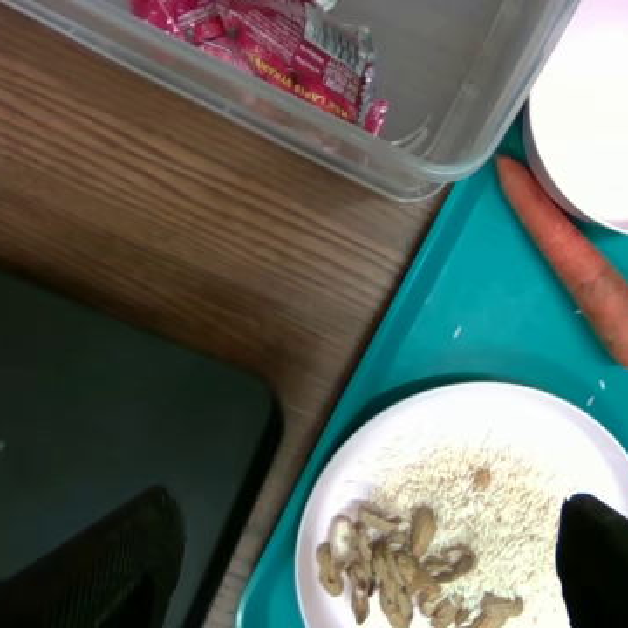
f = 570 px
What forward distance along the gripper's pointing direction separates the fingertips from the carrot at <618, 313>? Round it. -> 7 in
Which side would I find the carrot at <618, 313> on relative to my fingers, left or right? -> right
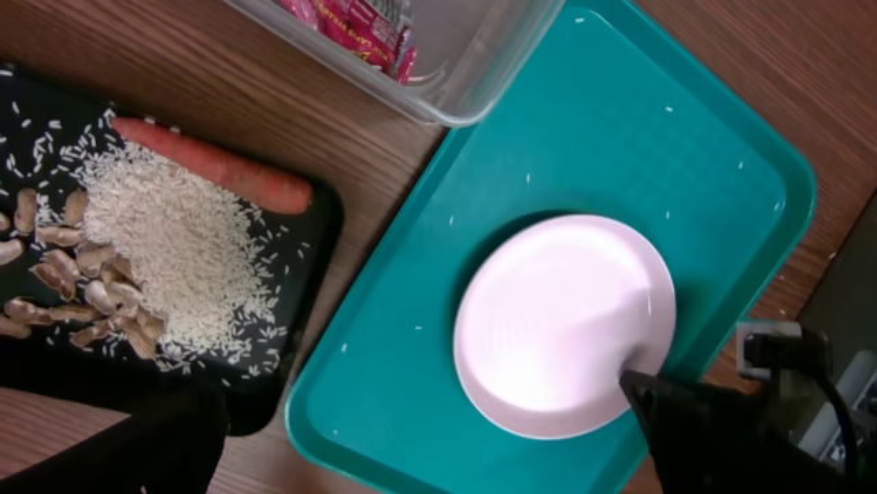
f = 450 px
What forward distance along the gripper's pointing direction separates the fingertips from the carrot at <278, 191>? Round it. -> 8 in
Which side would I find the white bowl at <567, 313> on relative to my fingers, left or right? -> right
